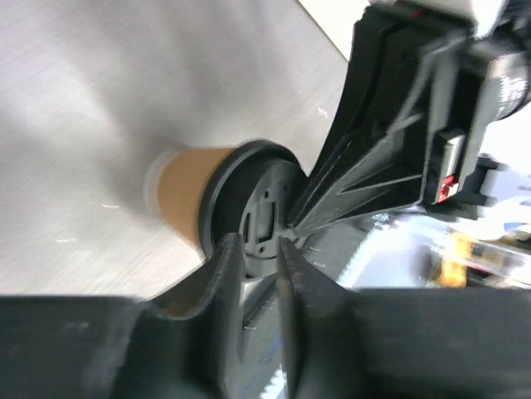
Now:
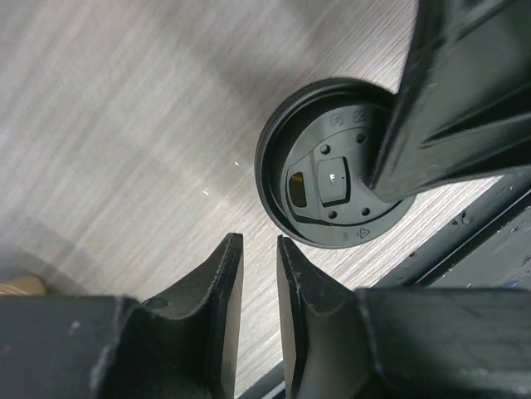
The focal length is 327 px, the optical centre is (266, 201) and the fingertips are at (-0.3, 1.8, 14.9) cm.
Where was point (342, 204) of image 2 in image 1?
[268, 241]
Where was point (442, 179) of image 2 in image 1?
[339, 218]
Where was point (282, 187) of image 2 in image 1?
[242, 221]
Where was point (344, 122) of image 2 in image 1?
[281, 175]
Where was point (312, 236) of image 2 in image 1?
[250, 267]
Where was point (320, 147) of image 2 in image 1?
[264, 192]
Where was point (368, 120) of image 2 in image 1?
[292, 174]
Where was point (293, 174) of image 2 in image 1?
[247, 213]
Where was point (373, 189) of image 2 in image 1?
[295, 227]
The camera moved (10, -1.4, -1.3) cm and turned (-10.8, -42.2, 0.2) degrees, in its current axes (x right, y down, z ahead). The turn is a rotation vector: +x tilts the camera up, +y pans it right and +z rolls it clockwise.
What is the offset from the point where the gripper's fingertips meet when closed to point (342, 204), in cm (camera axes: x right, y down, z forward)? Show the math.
Match in image 1: (268, 241)
Lens distortion: small
Without the rotation = (268, 241) rotated by (10.8, 42.2, -0.2) degrees = (566, 178)
Disparity in x = 566 - 342 = 224 px
Pixels from centre = 566 - 266 = 300 px
Depth = (focal length * move right - pixels from centre * move ahead) / disparity = (327 * 10 - 300 * (-1.3)) / 224 = (3270 - (-390)) / 224 = 3660 / 224 = 16.3 cm
Right of the camera = (x - centre x) * depth / focal length = (342 - 266) * 16.3 / 327 = 3.8 cm
Down from the camera = (y - centre y) * depth / focal length = (204 - 201) * 16.3 / 327 = 0.1 cm
Offset = (right, down, depth) - fingertips = (3.8, 0.1, 16.3) - (-0.3, 1.8, 14.9) = (4.1, -1.7, 1.4) cm
Between the fingers? no
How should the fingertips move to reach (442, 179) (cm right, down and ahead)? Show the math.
Match in image 1: (339, 218)
Lens distortion: small
Without the rotation = (339, 218) rotated by (10.8, 42.2, -0.2) degrees = (734, 141)
Disparity in x = 734 - 442 = 292 px
Pixels from centre = 734 - 266 = 468 px
Depth = (focal length * move right - pixels from centre * move ahead) / disparity = (327 * 10 - 468 * (-1.3)) / 292 = (3270 - (-608.4)) / 292 = 3878.4 / 292 = 13.3 cm
Right of the camera = (x - centre x) * depth / focal length = (442 - 266) * 13.3 / 327 = 7.2 cm
Down from the camera = (y - centre y) * depth / focal length = (179 - 201) * 13.3 / 327 = -0.9 cm
Offset = (right, down, depth) - fingertips = (7.2, -0.9, 13.3) - (-0.3, 1.8, 14.9) = (7.5, -2.7, -1.6) cm
Between the fingers? no
